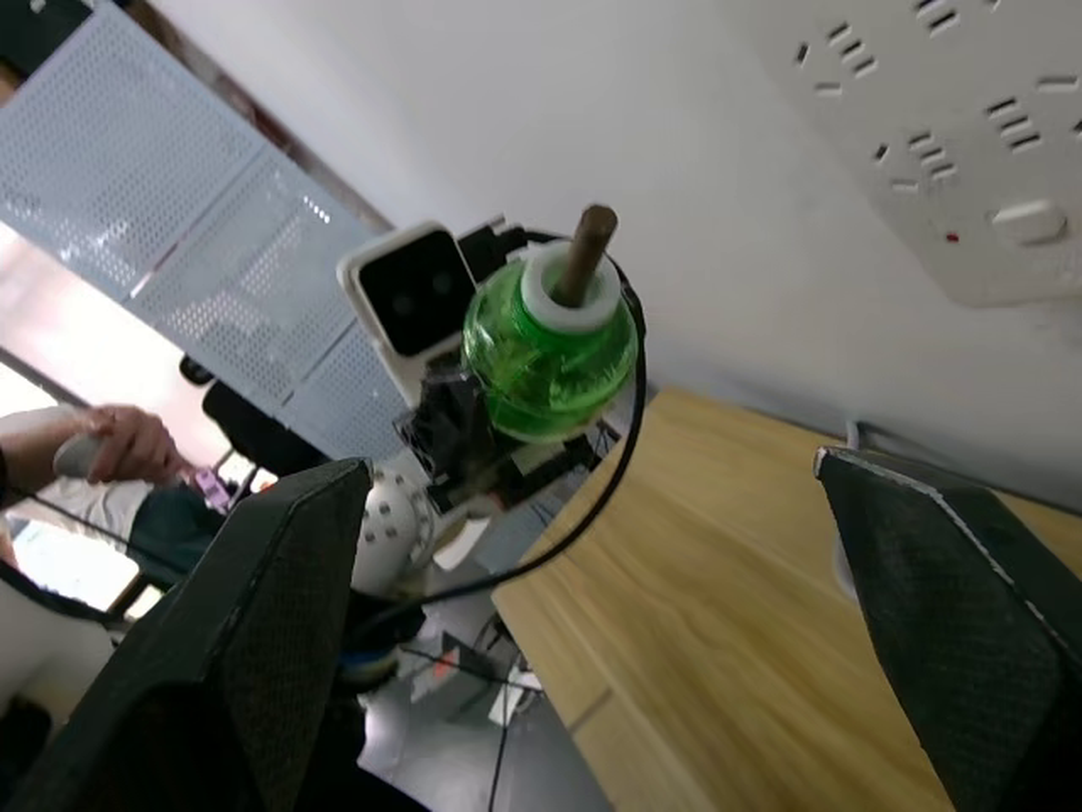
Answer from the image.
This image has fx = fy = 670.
Prompt: Which one is closer to the lens, the brown wick or the green bottle, in this image? Reply in plain English.
Response: The brown wick sits closer.

Prompt: From this photo, how wide is the green bottle? A rough figure will do. Reply in plain English.
Response: Approximately 4 centimeters.

Prompt: How far is the green bottle at column 553, row 362 located from the brown wick at column 599, row 220? A rough figure will do. Reply in plain English.
Response: I'd say 4 centimeters.

